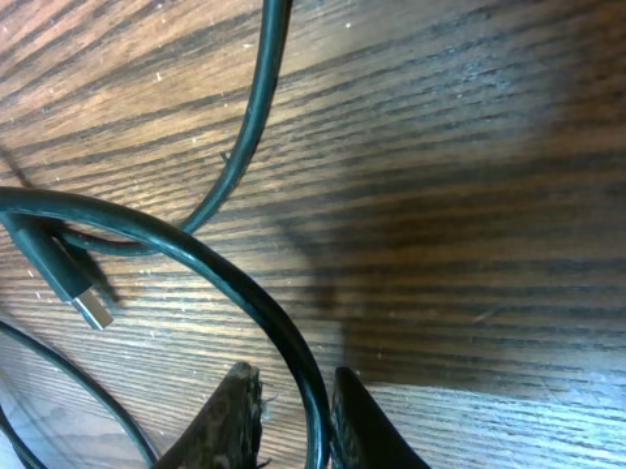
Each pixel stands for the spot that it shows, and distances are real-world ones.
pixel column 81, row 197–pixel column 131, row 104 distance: 2.5 cm
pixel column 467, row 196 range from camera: 6.7 cm
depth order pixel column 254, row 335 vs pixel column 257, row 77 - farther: Pixel column 254, row 335
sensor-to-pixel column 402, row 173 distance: 7.0 cm
